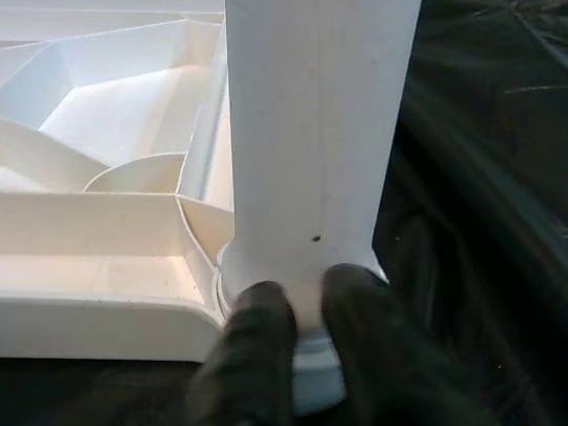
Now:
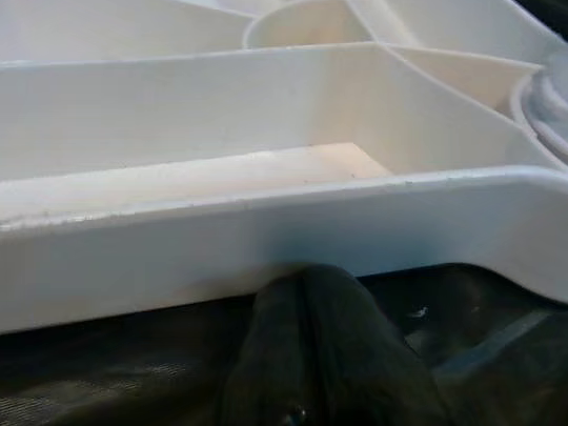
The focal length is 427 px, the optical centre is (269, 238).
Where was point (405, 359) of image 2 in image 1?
on the gripper
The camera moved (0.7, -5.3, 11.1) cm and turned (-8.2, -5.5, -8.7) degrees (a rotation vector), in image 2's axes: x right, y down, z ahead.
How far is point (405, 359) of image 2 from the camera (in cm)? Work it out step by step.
Match in image 1: it moves with the camera, so can't triangulate
Depth: about 6.1 cm
